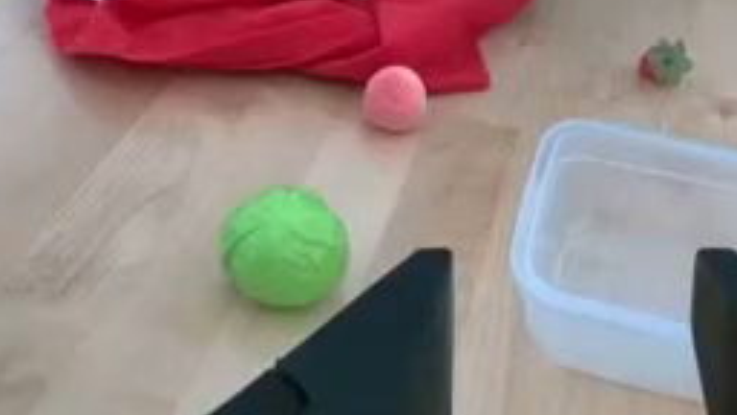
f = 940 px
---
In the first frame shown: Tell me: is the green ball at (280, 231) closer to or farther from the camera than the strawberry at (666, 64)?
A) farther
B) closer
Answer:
B
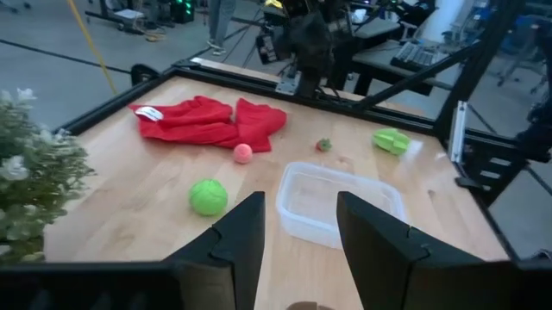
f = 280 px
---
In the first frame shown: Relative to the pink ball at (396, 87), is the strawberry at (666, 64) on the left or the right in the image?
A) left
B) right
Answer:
B
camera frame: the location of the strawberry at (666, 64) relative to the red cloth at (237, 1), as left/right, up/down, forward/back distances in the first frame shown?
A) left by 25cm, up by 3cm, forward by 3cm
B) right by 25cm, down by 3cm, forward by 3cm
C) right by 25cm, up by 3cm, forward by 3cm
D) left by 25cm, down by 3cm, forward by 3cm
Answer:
B
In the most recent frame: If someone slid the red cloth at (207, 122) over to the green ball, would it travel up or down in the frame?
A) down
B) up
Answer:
A
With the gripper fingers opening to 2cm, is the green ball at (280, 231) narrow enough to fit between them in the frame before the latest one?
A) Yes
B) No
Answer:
B
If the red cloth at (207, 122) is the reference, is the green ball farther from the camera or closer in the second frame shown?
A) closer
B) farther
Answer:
A
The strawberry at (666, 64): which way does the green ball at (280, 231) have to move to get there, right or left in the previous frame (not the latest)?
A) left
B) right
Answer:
B
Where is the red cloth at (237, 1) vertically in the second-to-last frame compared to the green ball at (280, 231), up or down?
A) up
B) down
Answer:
A
